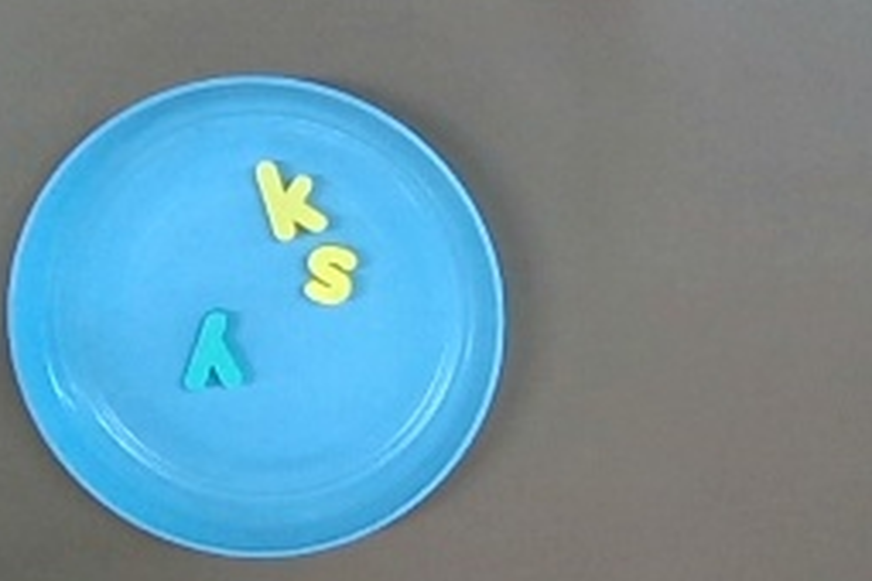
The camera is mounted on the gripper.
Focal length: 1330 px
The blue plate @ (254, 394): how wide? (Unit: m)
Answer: 0.20 m.
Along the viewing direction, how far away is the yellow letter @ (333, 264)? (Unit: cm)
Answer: 55 cm.
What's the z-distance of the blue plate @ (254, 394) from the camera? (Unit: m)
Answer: 0.56 m.
